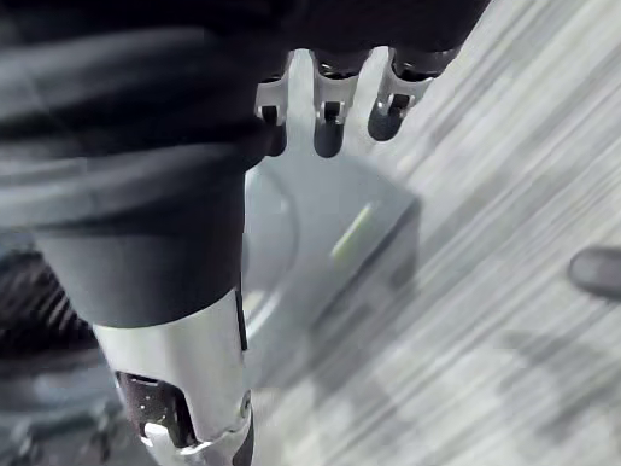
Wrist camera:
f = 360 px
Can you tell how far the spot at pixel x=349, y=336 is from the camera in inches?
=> 28.2 in
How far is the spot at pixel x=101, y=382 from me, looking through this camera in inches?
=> 17.5 in
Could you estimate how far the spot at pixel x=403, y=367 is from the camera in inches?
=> 25.7 in
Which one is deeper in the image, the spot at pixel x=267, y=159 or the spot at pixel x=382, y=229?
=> the spot at pixel x=382, y=229
